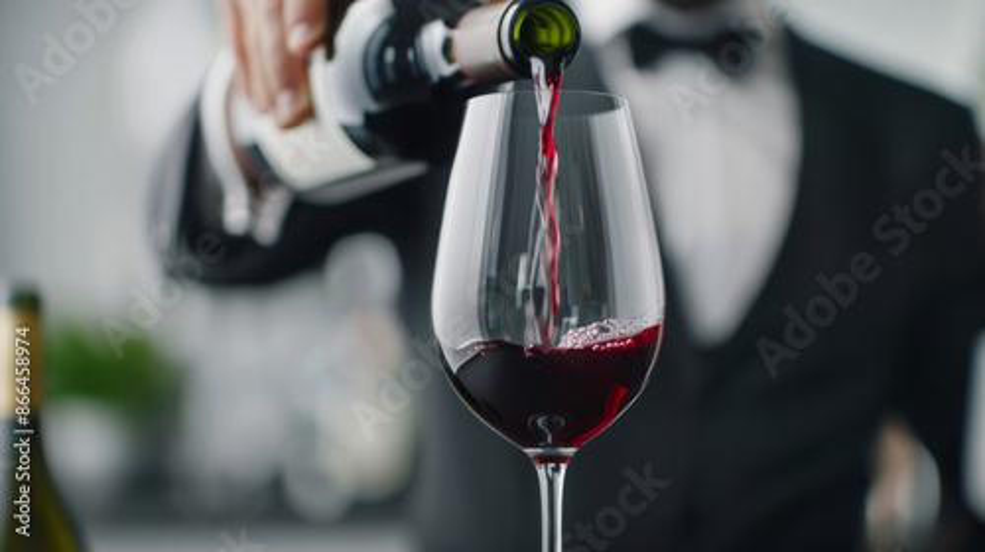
the black bow tie distance from lens (cm)	137
straight-line distance the glass rim located at [564, 93] to the white bottle label located at [312, 146] (cm)	20
range to the glass rim (cm)	58
how much farther the spot at pixel [769, 426] is than the spot at pixel [335, 2] (cm)	56
the white bottle label located at [312, 146] z distance from camera (cm)	73
the spot at pixel [361, 355] distance to camera (cm)	161
Distance (the spot at pixel [361, 355], the black bow tie located at [712, 48]) (cm)	52
the spot at pixel [678, 91] range from camera (cm)	145
